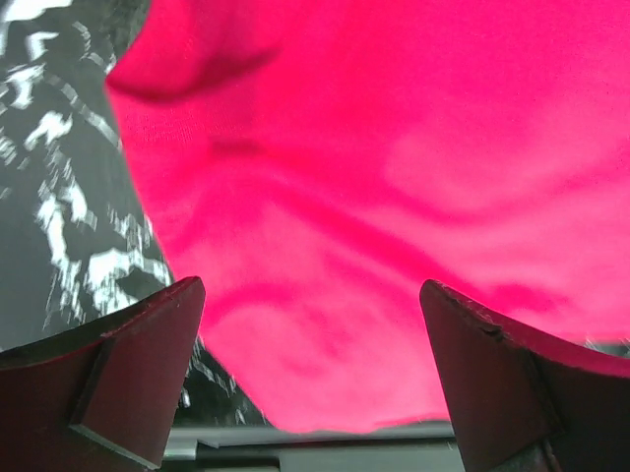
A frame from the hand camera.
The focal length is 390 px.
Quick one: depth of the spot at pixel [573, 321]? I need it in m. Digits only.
0.270

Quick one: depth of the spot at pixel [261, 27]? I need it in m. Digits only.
0.155

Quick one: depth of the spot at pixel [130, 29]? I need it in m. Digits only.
0.153

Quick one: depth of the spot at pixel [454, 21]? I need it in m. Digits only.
0.158

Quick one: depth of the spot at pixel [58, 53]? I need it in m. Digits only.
0.156

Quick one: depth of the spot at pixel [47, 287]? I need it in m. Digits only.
0.218

